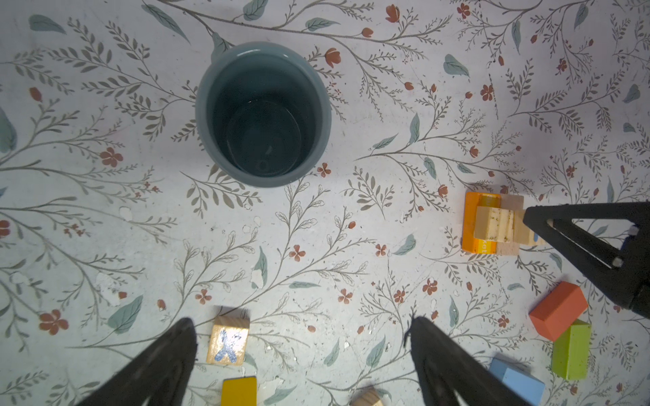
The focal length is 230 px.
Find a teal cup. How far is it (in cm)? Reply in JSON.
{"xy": [262, 100], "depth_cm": 19.2}
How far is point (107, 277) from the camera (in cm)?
18.4
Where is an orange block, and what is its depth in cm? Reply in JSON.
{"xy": [563, 306], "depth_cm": 25.6}
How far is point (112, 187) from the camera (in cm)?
18.3
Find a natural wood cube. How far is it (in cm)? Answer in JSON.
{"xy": [226, 350], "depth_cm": 19.0}
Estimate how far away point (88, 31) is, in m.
0.176
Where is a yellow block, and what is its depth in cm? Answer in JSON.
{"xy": [238, 392], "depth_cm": 20.0}
